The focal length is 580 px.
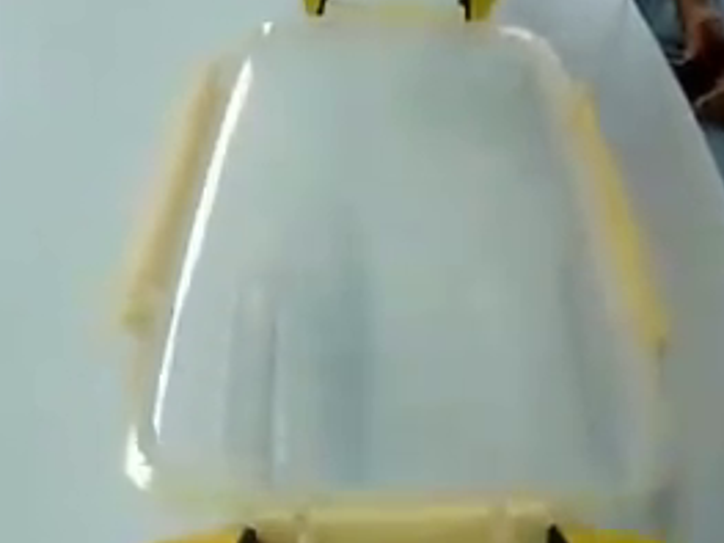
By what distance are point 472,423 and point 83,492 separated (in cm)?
17.6

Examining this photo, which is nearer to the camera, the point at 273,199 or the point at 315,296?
the point at 315,296

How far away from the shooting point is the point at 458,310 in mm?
262

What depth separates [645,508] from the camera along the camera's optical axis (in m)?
0.207

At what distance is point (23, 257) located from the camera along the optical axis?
0.980 feet

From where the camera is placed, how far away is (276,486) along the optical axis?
0.226 meters

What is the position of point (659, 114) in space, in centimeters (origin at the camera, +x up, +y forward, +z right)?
(9.8, 31.9, 18.4)

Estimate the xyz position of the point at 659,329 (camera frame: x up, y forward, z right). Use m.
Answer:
(-0.028, 0.248, 0.139)

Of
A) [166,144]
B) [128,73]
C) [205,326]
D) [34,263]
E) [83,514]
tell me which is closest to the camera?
[83,514]

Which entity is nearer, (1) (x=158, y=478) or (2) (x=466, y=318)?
(1) (x=158, y=478)

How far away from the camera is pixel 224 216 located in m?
0.299

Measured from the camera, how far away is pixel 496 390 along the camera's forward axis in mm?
240

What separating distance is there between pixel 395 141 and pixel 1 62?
365 mm

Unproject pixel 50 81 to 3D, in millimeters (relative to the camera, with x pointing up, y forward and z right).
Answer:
(144, 385, -241)

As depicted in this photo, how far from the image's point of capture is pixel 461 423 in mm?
234

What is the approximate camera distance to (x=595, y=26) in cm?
36.8

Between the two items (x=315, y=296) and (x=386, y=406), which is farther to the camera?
(x=315, y=296)

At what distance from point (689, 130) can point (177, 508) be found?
0.348 metres

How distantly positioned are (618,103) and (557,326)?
164 mm

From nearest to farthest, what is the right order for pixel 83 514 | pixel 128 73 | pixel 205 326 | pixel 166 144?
pixel 83 514
pixel 205 326
pixel 166 144
pixel 128 73

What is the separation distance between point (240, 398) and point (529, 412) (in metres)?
0.125

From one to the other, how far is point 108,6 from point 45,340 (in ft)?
1.030

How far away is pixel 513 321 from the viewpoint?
0.841 ft
